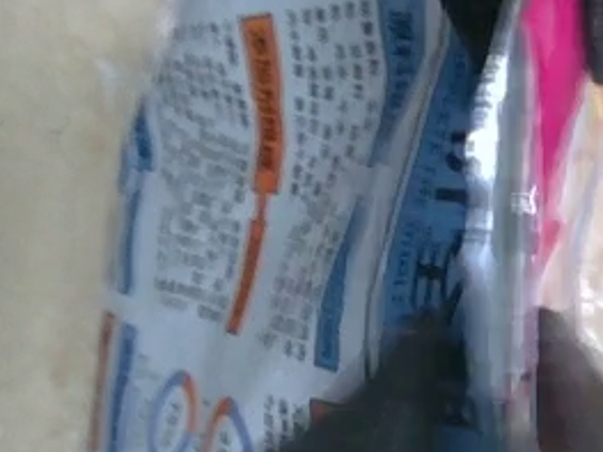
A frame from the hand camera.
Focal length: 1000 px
As for the surface at (329, 370) and the surface at (590, 377), the farther away is the surface at (329, 370).
The surface at (72, 345) sits 39.2 cm from the camera.
Of the surface at (601, 83) and the surface at (24, 69), the one nearer the lens is the surface at (601, 83).
